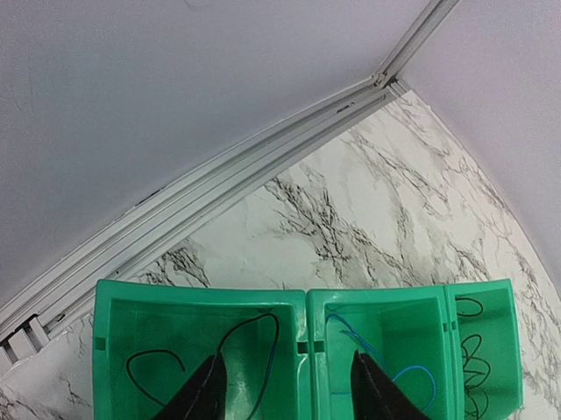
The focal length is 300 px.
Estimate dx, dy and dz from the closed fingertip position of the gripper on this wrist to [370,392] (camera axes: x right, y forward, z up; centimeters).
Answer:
(2.2, -2.3, 0.4)

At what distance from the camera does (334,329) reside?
0.248m

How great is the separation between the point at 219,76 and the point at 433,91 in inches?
17.15

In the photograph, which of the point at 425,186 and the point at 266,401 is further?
the point at 425,186

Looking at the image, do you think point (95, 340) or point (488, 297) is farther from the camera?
point (488, 297)

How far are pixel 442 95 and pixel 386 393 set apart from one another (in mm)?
549

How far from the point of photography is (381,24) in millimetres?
327

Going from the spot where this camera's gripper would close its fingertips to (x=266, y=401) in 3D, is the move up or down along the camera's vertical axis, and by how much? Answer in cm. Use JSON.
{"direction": "down", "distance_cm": 9.1}

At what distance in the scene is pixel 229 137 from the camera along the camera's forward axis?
0.318 m

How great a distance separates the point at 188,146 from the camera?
268 millimetres

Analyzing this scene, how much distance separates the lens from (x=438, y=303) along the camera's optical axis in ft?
0.667

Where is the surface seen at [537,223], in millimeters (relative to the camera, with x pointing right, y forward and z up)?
(496, 437, -16)

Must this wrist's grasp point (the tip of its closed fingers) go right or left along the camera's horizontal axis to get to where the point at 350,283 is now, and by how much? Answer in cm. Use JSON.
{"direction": "right", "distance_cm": 6.1}

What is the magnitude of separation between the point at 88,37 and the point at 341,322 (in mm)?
277

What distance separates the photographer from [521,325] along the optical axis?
1.141ft

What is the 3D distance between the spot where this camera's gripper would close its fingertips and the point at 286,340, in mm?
77

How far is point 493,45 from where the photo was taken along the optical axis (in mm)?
344

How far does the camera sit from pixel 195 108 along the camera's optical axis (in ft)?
0.743

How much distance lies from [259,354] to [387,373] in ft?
0.416

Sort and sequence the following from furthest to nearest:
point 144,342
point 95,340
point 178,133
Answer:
1. point 178,133
2. point 144,342
3. point 95,340

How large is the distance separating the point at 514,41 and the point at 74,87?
553 millimetres

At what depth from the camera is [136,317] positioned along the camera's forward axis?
0.649 feet

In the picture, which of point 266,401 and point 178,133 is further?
point 178,133

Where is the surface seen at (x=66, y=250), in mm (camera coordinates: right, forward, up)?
(-208, 226, -33)

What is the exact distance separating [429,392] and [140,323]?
0.771ft

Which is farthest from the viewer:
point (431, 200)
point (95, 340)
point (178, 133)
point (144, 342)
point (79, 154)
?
point (431, 200)

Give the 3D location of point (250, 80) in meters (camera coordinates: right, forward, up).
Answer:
(-0.033, 0.249, 0.124)
